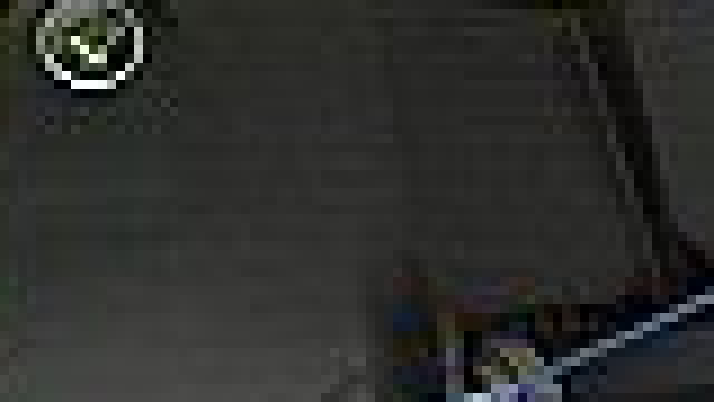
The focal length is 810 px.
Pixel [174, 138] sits 18.2 in from the camera.
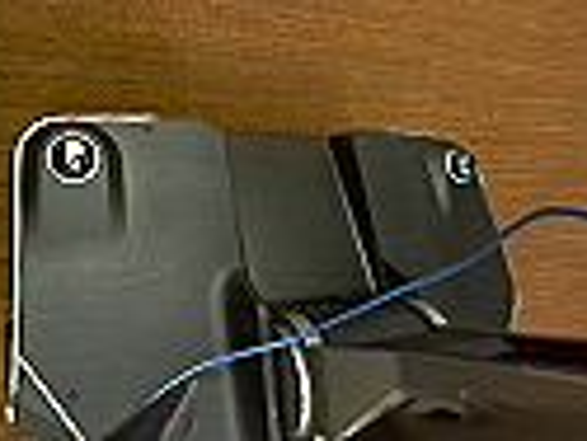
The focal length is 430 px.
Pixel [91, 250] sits 16.2 in from the camera.
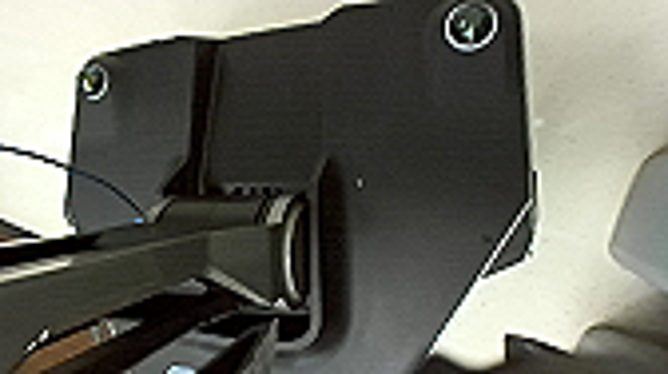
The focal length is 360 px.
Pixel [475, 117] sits 15.5 in from the camera.
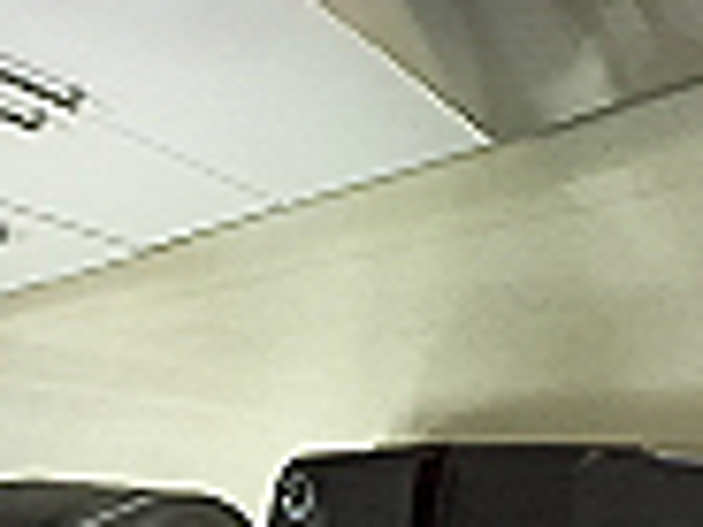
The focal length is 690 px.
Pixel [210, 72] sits 37.4 in from the camera.
